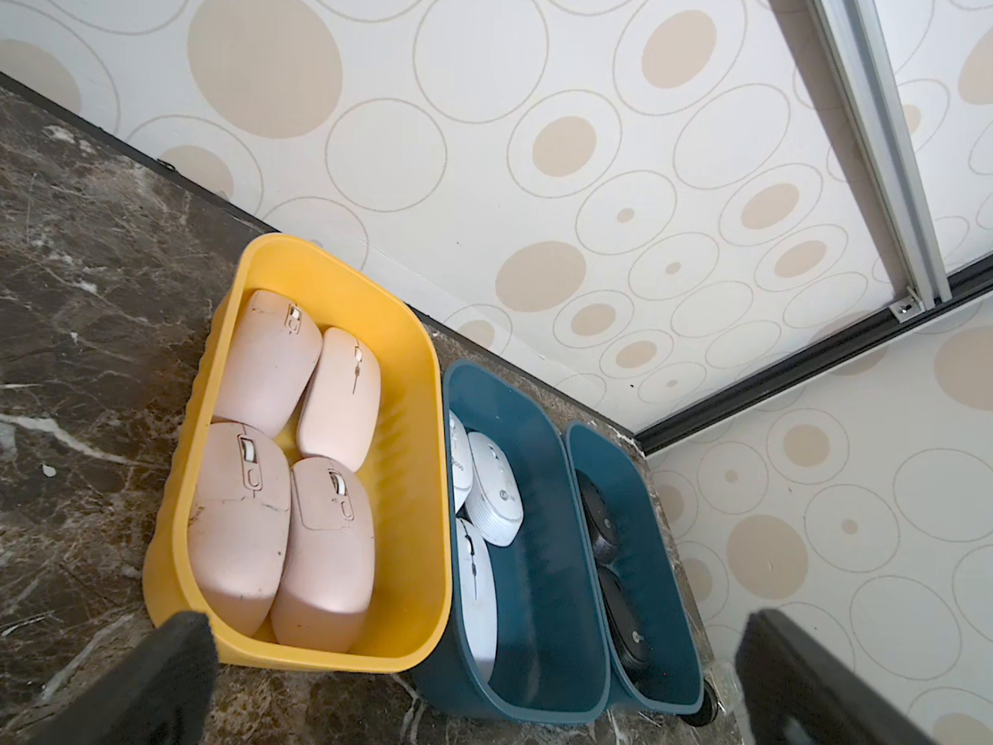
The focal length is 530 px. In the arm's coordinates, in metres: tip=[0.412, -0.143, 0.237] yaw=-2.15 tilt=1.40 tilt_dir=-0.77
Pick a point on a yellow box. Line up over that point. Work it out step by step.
Yellow box: at (402, 473)
Spot straight below the gripper: below the image
Error right in the image ≈ 0.123 m
Error up in the image ≈ 0.188 m
Image right, in the arm's axes = (cos(yaw), sin(yaw)) = (cos(-2.15), sin(-2.15)) = (-0.547, -0.837)
Image up, in the arm's axes = (-sin(yaw), cos(yaw)) = (0.837, -0.547)
Move = error right × image right + error up × image up = 0.123 × (-0.547, -0.837) + 0.188 × (0.837, -0.547) = (0.090, -0.206) m
Target = tip + move = (0.412, -0.143) + (0.090, -0.206) = (0.502, -0.349) m
Distance to move = √(0.090² + (-0.206)²) = 0.225 m
Already lined up (within 0.02 m)? 0.225 ≥ 0.02, so no
